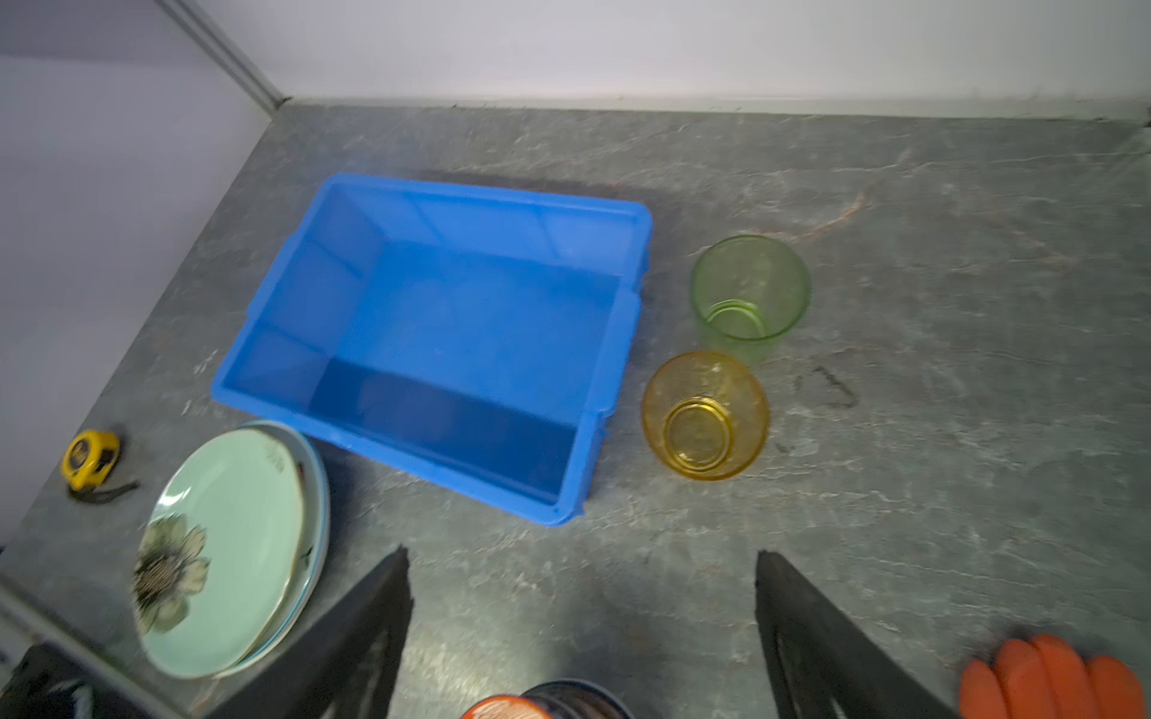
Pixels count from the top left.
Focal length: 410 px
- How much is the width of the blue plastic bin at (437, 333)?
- Approximately 10 inches.
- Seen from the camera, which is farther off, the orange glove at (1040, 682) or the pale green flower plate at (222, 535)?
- Probably the pale green flower plate.
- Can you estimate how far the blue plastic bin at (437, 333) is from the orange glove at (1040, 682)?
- About 21 inches apart.
